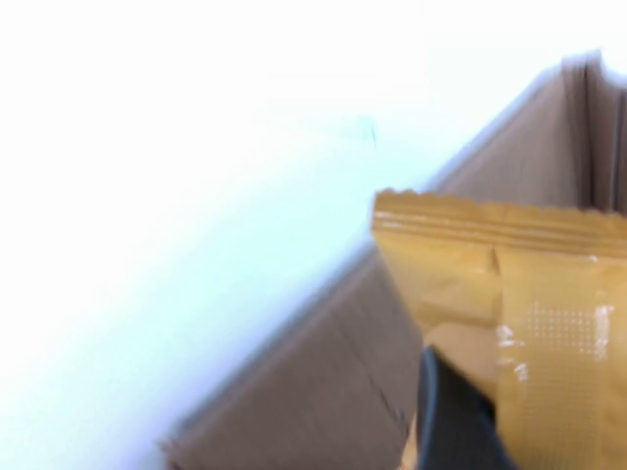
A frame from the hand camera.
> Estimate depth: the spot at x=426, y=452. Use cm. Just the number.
7.6
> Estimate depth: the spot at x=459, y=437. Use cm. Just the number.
8.0
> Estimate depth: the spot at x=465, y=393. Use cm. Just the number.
9.2
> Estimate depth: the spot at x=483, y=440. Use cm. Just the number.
7.9
